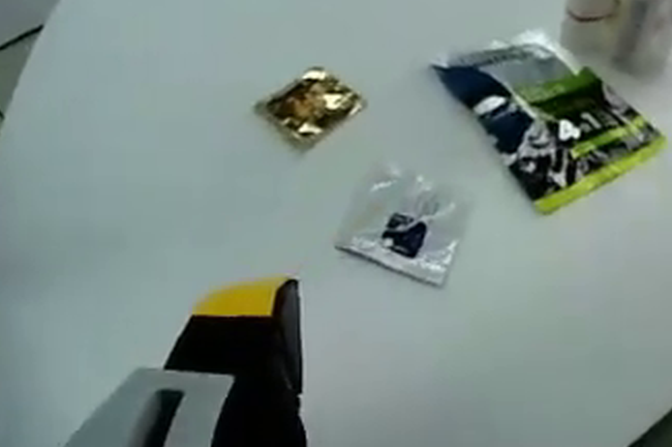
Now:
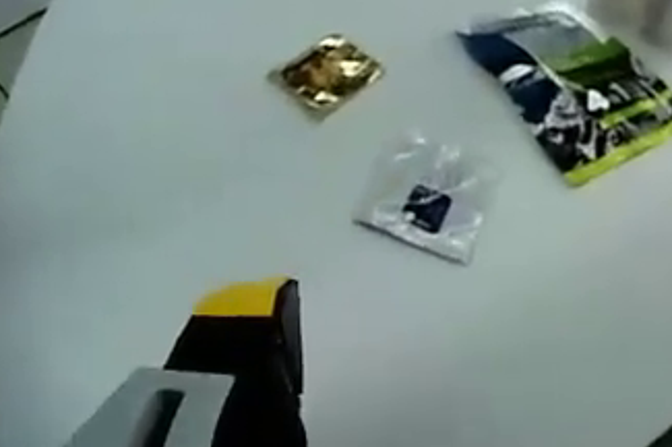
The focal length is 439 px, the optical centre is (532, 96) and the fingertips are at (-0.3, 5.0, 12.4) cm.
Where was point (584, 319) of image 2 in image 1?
[554, 338]
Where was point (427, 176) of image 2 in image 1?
[404, 205]
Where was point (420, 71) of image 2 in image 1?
[399, 103]
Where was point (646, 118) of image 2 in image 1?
[616, 146]
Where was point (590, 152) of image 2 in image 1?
[561, 179]
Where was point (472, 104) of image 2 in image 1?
[448, 135]
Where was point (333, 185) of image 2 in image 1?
[315, 213]
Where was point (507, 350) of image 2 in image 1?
[482, 367]
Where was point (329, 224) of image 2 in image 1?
[312, 249]
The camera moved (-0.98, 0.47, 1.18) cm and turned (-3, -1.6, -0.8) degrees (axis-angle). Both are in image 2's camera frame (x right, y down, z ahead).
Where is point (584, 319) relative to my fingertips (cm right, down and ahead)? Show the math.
Same point in image 1: (554, 338)
Lens distortion: too large to triangulate
Depth by eye ≈ 18.3 cm
Right of the camera ≈ 2.4 cm
Down from the camera ≈ 10.3 cm
From the fingertips = (right, down, depth) - fingertips = (2.4, 10.3, 18.3) - (-0.3, 5.0, 12.4) = (2.7, 5.3, 5.9) cm
Between the fingers? no
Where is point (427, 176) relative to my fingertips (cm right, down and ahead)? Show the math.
Same point in image 1: (404, 205)
Lens distortion: too large to triangulate
Depth by eye ≈ 22.8 cm
Right of the camera ≈ -5.7 cm
Down from the camera ≈ 4.3 cm
From the fingertips = (right, down, depth) - fingertips = (-5.7, 4.3, 22.8) - (-0.3, 5.0, 12.4) = (-5.4, -0.7, 10.4) cm
Between the fingers? no
